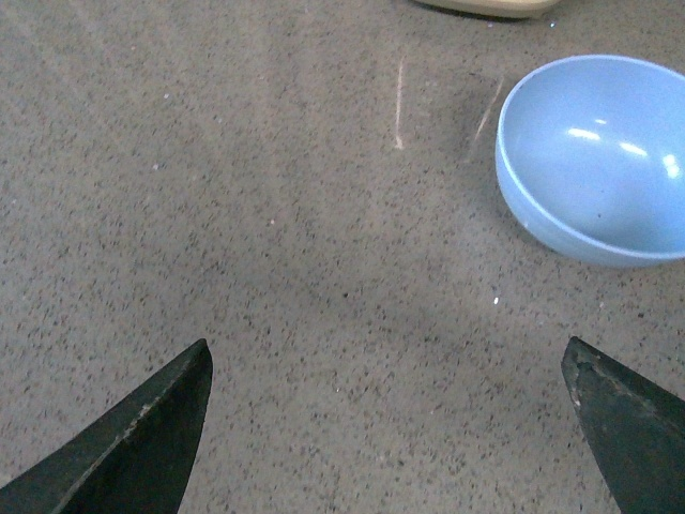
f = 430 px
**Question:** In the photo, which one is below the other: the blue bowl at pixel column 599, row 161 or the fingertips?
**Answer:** the fingertips

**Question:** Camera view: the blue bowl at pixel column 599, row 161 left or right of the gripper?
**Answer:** right

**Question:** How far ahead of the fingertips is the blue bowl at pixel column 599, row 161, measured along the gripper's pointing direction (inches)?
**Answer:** 8.1

